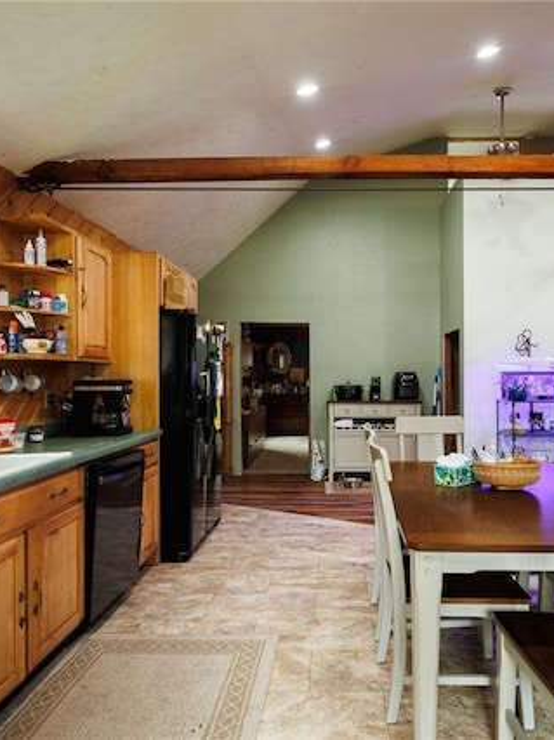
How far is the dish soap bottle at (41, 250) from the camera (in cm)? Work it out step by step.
Opposite edges: (40, 229), (41, 266)
True size ≈ 20.3 cm
Size in the image = √((41 − 40)² + (266 − 229)²) = 37 px
Focal length ≈ 570 px
Depth = focal length × true size ÷ size in the image = 570 × 20.3 ÷ 37 = 312.7 cm
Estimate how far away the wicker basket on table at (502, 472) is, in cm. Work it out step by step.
Opposite edges: (474, 476), (540, 473)
True size ≈ 27.5 cm
Size in the image = √((540 − 474)² + (476 − 473)²) = 66 px
Depth = focal length × true size ÷ size in the image = 570 × 27.5 ÷ 66 = 237.5 cm
